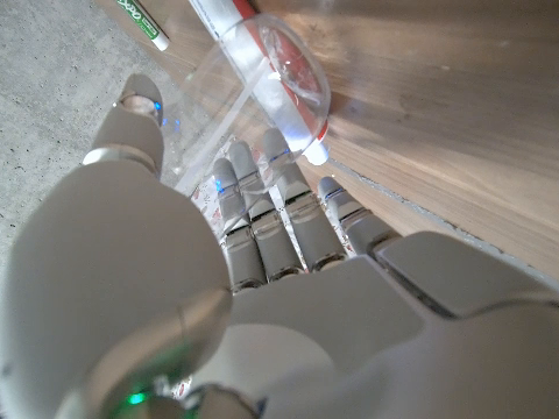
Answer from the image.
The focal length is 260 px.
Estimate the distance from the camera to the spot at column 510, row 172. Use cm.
Estimated at 12.7cm.
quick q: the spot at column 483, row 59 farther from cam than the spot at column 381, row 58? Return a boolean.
false
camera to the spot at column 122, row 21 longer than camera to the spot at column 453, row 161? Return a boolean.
true
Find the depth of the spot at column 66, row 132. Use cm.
It's 58.3cm away.
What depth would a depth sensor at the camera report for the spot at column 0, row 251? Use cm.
About 59.8cm.
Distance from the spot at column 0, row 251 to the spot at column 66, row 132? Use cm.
Roughly 36.1cm.
